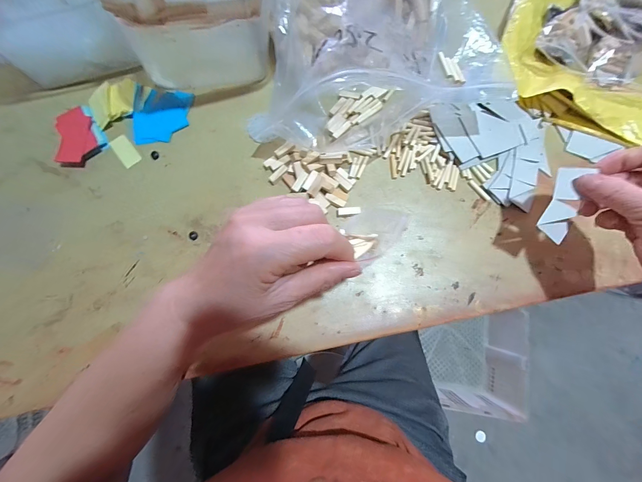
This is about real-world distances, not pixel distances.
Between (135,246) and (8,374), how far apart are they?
164mm

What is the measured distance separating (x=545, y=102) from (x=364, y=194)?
0.256 meters

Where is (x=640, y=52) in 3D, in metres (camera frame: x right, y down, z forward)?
(0.375, -0.221, 0.320)

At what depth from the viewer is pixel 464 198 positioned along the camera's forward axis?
31.8 centimetres

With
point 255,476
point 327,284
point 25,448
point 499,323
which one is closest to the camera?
point 327,284

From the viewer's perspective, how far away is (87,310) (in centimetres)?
28.9

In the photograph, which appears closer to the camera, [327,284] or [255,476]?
[327,284]

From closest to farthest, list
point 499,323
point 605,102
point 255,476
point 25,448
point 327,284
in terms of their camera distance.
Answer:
1. point 327,284
2. point 25,448
3. point 255,476
4. point 605,102
5. point 499,323

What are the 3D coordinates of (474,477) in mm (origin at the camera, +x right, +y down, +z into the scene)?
(491, 758, 875)

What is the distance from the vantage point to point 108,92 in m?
0.349

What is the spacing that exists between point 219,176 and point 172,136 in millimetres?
87

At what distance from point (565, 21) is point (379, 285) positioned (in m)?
0.404

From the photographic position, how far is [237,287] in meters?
0.167

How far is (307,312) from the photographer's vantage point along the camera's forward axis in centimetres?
28.8

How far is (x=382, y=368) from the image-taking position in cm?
50.5

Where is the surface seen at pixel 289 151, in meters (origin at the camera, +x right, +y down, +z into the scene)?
(-0.037, -0.106, 0.322)

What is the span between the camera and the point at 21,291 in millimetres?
293

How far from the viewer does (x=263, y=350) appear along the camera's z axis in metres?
0.278

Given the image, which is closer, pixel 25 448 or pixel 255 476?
pixel 25 448

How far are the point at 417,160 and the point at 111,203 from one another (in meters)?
0.362

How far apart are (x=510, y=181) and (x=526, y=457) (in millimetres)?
1086

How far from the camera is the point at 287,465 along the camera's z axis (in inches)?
10.98
